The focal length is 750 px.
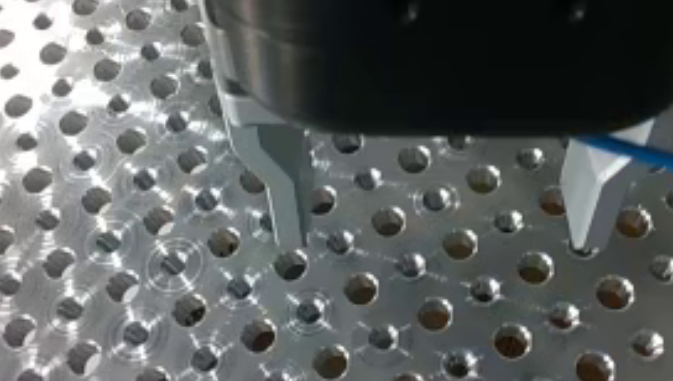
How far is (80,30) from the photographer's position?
0.816 feet

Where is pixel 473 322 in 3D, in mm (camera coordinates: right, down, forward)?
(35, 33, 188)

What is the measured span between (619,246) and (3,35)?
202 mm

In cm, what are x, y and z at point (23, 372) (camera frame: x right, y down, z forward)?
(-8.0, 4.7, 20.0)

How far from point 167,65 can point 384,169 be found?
0.078 m

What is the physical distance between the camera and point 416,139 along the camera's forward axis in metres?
0.213

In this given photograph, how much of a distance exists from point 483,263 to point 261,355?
2.43 inches

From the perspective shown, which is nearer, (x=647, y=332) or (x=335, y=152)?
(x=647, y=332)

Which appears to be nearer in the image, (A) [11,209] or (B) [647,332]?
(B) [647,332]

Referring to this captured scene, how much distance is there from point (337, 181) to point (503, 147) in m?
0.047

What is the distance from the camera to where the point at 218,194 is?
215mm

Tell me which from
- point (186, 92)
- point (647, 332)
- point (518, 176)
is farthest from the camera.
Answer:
point (186, 92)

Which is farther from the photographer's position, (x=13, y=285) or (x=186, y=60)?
(x=186, y=60)

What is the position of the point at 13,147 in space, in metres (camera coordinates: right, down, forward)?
(-0.096, -0.013, 0.232)

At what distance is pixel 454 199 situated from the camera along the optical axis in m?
0.203

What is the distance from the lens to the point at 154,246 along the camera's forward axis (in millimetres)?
211

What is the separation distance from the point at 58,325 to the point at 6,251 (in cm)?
2.9

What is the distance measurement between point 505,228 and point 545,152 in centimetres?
2.4

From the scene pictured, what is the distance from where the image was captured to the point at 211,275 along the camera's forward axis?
204mm

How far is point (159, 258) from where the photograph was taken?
0.209 m

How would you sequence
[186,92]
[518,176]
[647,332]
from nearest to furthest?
[647,332]
[518,176]
[186,92]

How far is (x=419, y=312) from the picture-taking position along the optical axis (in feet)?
0.628

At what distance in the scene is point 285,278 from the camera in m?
0.207
